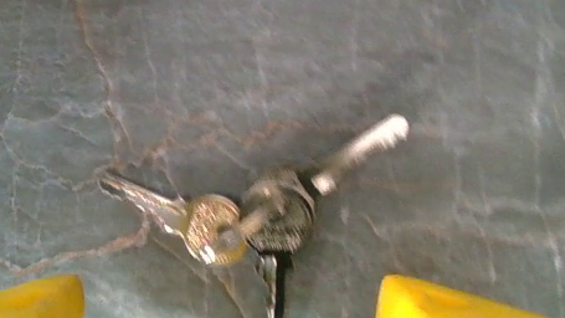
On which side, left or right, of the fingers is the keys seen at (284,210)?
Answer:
Right
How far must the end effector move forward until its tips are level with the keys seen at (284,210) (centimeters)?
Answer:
1.8 cm
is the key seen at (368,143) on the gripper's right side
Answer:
Yes
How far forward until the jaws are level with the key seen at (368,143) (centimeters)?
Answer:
2.3 cm
